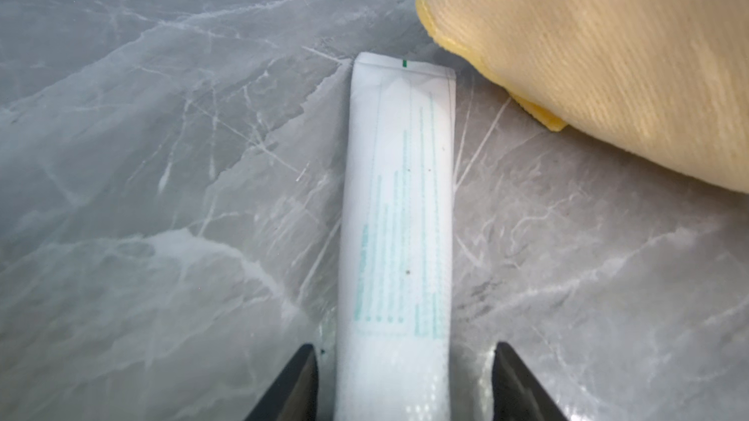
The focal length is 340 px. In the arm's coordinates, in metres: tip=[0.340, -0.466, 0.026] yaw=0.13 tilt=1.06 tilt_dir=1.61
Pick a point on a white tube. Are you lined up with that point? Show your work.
White tube: pixel (392, 400)
Spot straight below the gripper: (407, 361)
Error right in the image: about -0.006 m
Error up in the image: about -0.008 m
Image right, in the arm's axes = (cos(yaw), sin(yaw)) = (cos(0.13), sin(0.13)) = (0.992, 0.130)
Image up, in the arm's axes = (-sin(yaw), cos(yaw)) = (-0.130, 0.992)
Move = error right * image right + error up * image up = -0.006 * (0.992, 0.130) + (-0.008) * (-0.130, 0.992) = (-0.005, -0.009) m
New position = tip + move = (0.340, -0.466) + (-0.005, -0.009) = (0.335, -0.475) m
Length of the move = sqrt((-0.005)^2 + (-0.009)^2) = 0.010 m
Lined up (within 0.02 m)? 0.010 < 0.02, so yes
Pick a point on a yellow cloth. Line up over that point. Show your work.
Yellow cloth: pixel (678, 13)
Spot straight below the gripper: (407, 361)
Error right in the image: about 0.070 m
Error up in the image: about 0.080 m
Image right, in the arm's axes = (cos(yaw), sin(yaw)) = (cos(0.13), sin(0.13)) = (0.992, 0.130)
Image up, in the arm's axes = (-sin(yaw), cos(yaw)) = (-0.130, 0.992)
Move = error right * image right + error up * image up = 0.070 * (0.992, 0.130) + 0.080 * (-0.130, 0.992) = (0.059, 0.088) m
New position = tip + move = (0.340, -0.466) + (0.059, 0.088) = (0.399, -0.378) m
Length of the move = sqrt(0.059^2 + 0.088^2) = 0.106 m
Lined up to begin with (within 0.02 m)? 0.106 >= 0.02, so no
